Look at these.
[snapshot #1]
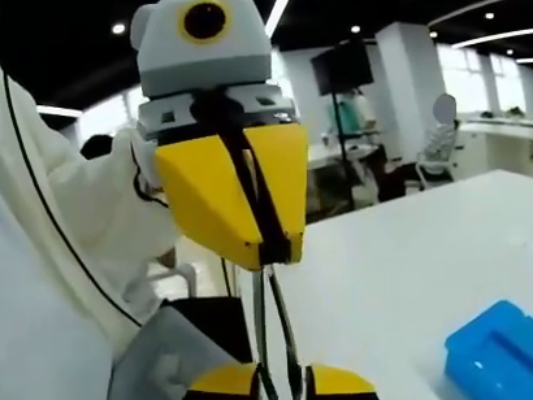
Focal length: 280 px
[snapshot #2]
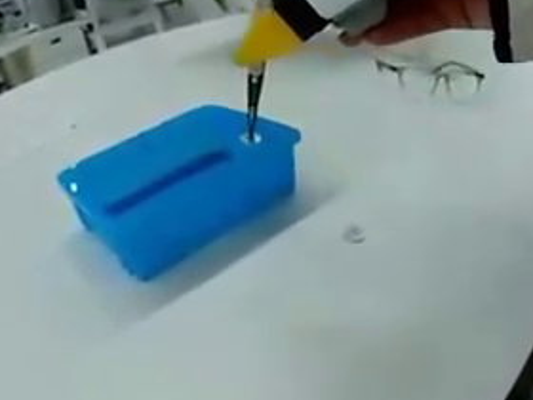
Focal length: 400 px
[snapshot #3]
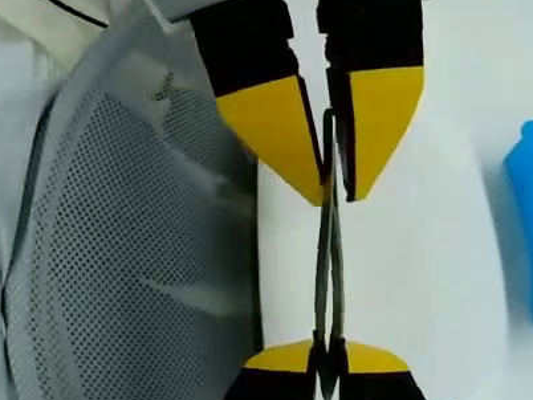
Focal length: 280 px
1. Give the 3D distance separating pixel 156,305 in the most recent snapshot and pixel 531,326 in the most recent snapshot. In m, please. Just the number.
0.30
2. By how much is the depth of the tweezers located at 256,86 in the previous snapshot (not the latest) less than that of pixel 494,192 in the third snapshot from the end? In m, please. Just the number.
0.43
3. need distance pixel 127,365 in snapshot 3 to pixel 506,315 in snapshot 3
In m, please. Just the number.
0.29
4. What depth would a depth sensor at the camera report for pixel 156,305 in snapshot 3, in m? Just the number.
0.20
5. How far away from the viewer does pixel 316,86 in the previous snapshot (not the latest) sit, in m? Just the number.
0.57
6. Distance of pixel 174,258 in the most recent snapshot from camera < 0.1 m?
No
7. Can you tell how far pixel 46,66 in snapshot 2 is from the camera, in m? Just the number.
2.24
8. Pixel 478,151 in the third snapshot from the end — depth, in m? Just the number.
2.51
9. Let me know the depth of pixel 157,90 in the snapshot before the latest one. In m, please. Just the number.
0.63
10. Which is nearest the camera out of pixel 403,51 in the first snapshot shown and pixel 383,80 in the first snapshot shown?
pixel 403,51 in the first snapshot shown
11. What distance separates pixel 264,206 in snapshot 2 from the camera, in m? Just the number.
0.32
